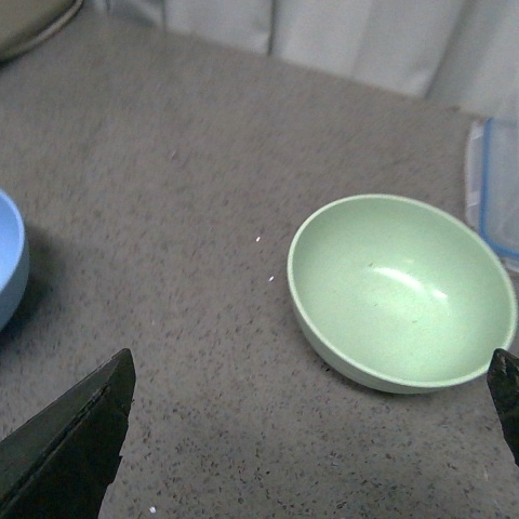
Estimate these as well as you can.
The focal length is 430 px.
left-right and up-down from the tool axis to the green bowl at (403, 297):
Right by 8.8cm, down by 10.4cm.
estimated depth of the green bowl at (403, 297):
30.6cm.
